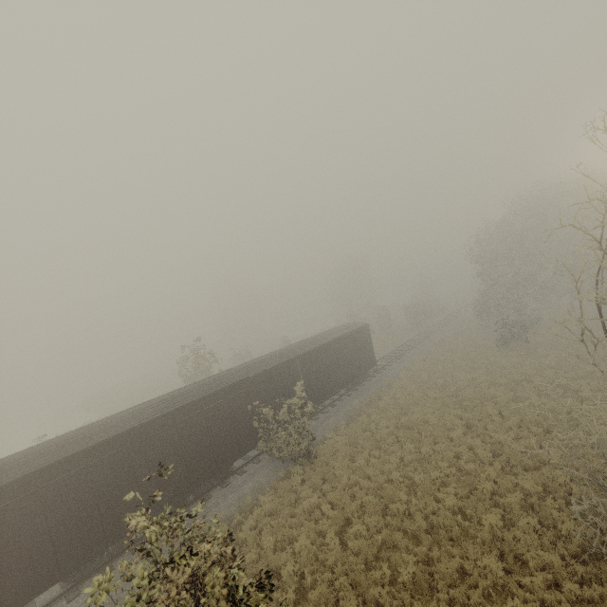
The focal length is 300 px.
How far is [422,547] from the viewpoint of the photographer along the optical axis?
968cm

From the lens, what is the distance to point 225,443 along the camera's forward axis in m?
14.6

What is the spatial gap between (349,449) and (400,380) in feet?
31.4

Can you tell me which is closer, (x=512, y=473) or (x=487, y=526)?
(x=487, y=526)

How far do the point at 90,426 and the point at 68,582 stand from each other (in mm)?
5290

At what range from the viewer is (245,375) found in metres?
16.2

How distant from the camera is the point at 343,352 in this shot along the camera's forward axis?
22.8 m

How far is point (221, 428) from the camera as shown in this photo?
1457 cm

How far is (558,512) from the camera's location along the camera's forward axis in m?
9.65

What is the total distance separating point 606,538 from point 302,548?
8300mm

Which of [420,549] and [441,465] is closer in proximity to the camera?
[420,549]

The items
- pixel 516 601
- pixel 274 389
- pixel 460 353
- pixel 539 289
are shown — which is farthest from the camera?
pixel 539 289

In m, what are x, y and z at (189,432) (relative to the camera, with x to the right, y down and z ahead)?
(-5.05, 5.68, 13.41)

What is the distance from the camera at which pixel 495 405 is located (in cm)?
1830

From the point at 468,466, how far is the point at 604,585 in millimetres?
5197

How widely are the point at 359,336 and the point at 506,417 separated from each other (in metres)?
11.1

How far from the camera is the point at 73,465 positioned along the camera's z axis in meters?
10.4

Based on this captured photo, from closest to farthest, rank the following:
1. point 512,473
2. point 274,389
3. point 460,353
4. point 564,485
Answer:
point 564,485, point 512,473, point 274,389, point 460,353

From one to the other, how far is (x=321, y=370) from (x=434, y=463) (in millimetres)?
8709

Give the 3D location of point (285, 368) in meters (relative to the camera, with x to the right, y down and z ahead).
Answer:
(-1.05, 3.89, 18.17)

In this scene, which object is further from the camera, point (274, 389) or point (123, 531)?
point (274, 389)
